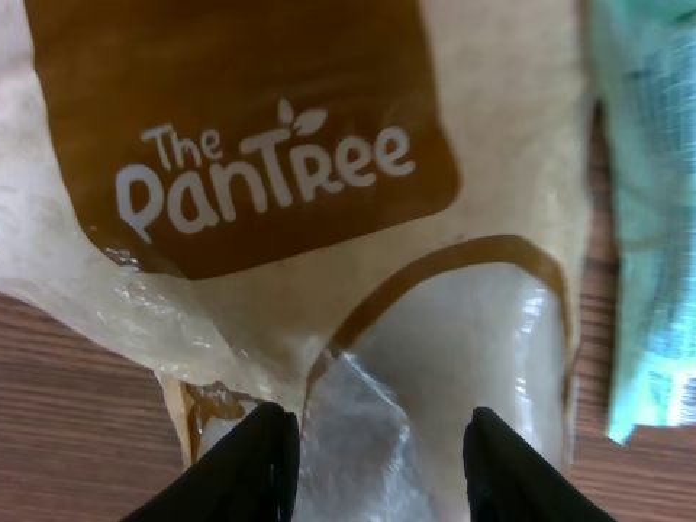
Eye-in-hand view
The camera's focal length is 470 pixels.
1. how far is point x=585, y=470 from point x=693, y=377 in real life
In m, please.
0.047 meters
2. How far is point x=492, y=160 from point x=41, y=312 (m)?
0.135 meters
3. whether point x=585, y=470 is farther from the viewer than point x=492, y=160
yes
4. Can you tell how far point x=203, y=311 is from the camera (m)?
0.137 meters
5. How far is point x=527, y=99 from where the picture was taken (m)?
0.108 meters
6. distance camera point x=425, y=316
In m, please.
0.132 meters
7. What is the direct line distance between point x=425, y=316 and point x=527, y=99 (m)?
0.062 meters
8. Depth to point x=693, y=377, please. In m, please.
0.133 meters
